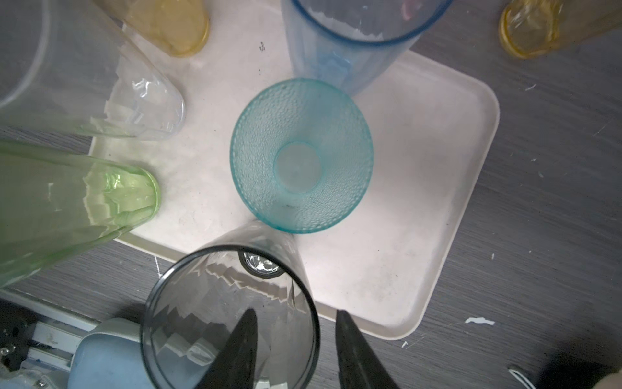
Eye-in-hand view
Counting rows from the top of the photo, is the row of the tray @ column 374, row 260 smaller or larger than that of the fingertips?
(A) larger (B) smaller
B

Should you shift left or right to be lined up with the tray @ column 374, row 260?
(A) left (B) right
B

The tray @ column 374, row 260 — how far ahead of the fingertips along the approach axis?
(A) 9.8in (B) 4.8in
B

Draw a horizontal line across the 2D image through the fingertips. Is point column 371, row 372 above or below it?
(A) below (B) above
A

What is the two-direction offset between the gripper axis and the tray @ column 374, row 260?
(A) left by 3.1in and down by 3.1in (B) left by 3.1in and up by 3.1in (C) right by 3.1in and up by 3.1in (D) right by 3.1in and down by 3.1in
D

